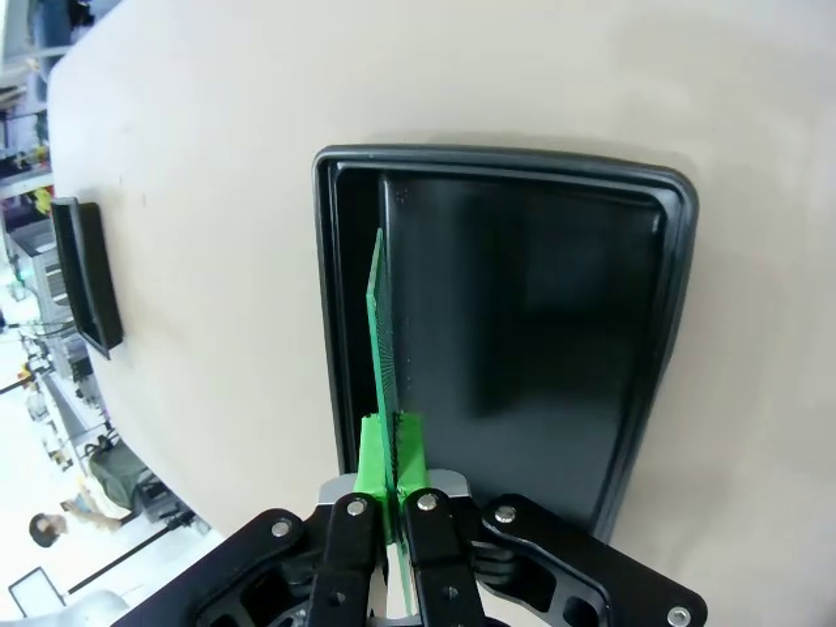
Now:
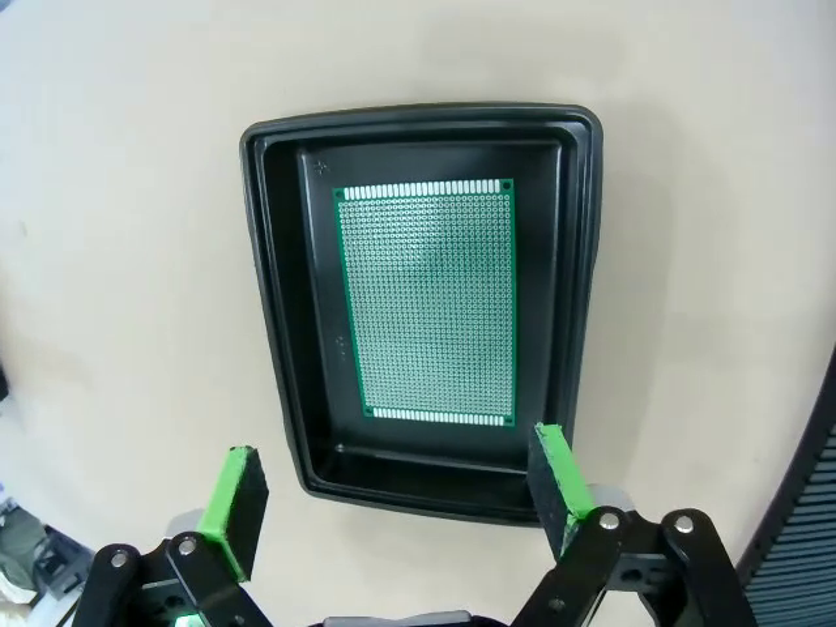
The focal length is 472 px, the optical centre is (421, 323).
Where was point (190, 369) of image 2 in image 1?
[274, 362]
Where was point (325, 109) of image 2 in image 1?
[412, 132]
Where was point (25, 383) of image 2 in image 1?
[136, 334]
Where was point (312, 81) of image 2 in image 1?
[401, 101]
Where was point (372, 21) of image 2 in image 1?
[463, 39]
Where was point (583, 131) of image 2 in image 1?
[675, 202]
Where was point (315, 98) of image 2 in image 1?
[402, 119]
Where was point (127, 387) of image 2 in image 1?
[220, 363]
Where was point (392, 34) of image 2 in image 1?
[483, 55]
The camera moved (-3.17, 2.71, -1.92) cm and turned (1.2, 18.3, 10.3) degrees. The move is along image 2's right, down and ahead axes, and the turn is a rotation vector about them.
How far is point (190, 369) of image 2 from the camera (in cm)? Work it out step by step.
Match in image 1: (274, 362)
Lens distortion: too large to triangulate
Estimated depth ≈ 26.7 cm
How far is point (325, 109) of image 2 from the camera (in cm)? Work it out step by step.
Match in image 1: (412, 132)
Lens distortion: too large to triangulate
Estimated depth ≈ 18.8 cm
